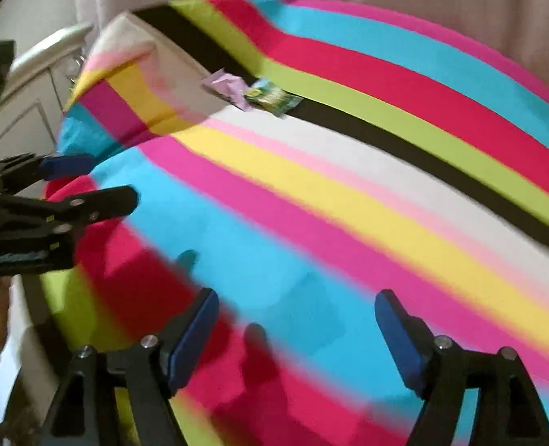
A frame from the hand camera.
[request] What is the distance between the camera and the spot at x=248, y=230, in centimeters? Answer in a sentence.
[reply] In this image, the depth of the spot at x=248, y=230 is roughly 18.1 cm.
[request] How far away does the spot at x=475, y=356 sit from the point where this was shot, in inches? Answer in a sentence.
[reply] Looking through the camera, the spot at x=475, y=356 is about 2.2 in away.
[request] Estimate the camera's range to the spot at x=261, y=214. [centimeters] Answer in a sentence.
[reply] The spot at x=261, y=214 appears at a camera distance of 19.1 cm.
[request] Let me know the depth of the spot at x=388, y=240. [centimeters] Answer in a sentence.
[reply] The spot at x=388, y=240 sits 17.3 cm from the camera.
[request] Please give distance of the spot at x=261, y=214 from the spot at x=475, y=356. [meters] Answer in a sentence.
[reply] From the spot at x=261, y=214 to the spot at x=475, y=356 it is 0.166 m.
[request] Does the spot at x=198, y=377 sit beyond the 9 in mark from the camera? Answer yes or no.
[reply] No
